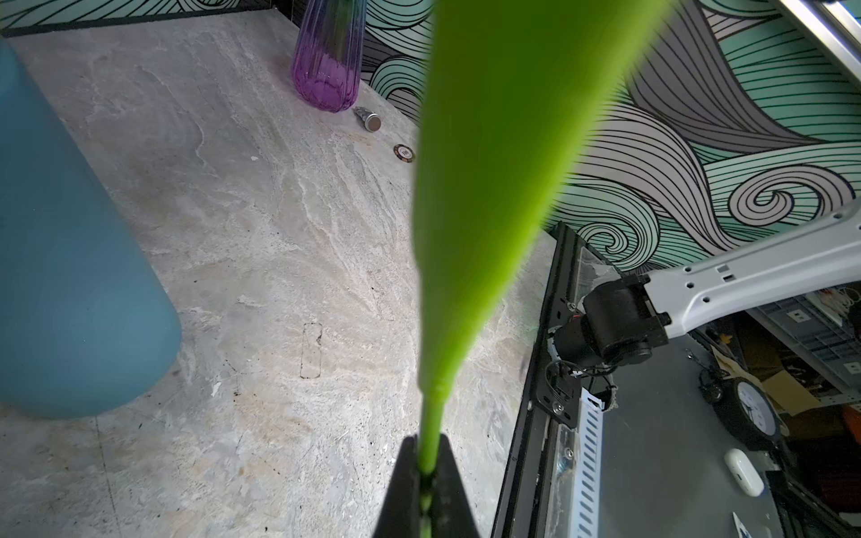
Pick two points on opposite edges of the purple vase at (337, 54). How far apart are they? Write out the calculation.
True span ≈ 10.1 cm
Edge pixels: (295, 51), (361, 57)
Apparent span = √((361 - 295)² + (57 - 51)²) = 66 px
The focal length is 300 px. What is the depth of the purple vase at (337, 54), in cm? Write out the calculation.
Distance from the camera = focal length × true span / apparent span = 300 × 10.1 / 66 = 45.9 cm
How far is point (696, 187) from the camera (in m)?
0.54
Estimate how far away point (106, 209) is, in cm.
14.9
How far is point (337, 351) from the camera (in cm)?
32.4
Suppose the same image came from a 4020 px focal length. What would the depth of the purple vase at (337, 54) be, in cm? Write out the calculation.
Distance from the camera = focal length × true span / apparent span = 4020 × 10.1 / 66 = 615.2 cm
